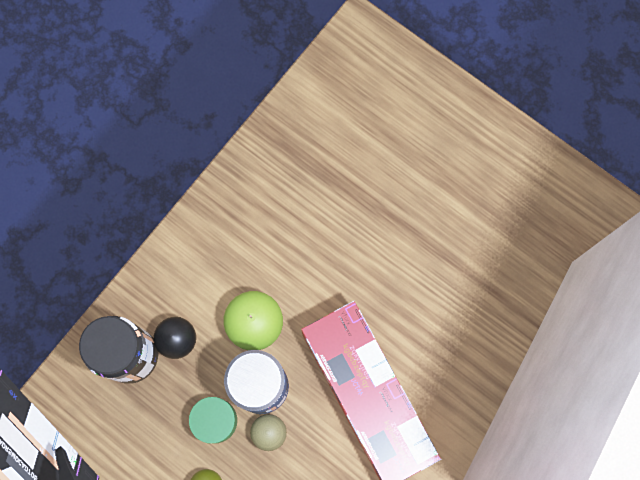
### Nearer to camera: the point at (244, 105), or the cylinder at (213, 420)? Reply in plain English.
I'd say the cylinder at (213, 420).

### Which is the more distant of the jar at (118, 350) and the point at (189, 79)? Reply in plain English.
Probably the point at (189, 79).

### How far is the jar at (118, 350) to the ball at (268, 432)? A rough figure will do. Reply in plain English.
Somewhere around 200 mm.

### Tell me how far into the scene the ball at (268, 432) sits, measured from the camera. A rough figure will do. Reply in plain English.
1114 mm, roughly.

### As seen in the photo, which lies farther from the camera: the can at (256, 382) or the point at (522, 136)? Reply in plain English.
The point at (522, 136), I'd say.

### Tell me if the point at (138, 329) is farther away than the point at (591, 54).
No.

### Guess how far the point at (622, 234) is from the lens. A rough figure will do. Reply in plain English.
Roughly 963 mm.

